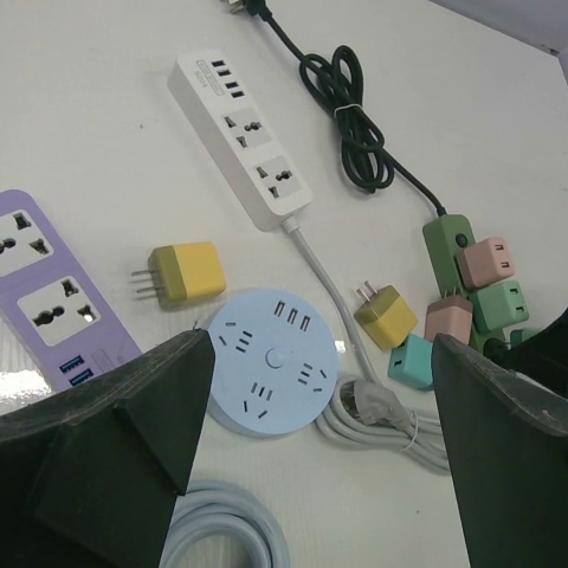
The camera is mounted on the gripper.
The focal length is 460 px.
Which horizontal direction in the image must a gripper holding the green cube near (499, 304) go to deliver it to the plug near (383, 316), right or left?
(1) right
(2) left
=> 2
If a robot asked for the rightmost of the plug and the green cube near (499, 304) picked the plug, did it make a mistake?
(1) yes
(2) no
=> 1
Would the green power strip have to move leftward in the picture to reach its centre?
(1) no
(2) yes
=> 2
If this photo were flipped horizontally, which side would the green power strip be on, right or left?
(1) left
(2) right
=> 1
